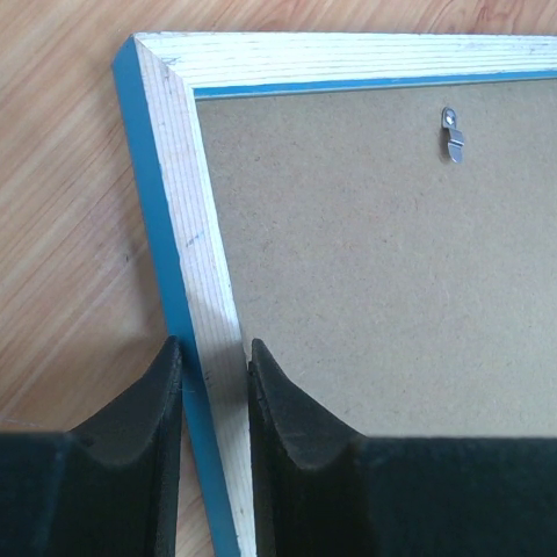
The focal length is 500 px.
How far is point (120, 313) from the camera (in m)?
0.145
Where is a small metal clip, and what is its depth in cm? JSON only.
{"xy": [454, 136], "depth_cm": 20.1}
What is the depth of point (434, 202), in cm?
19.5
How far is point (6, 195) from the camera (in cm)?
13.1
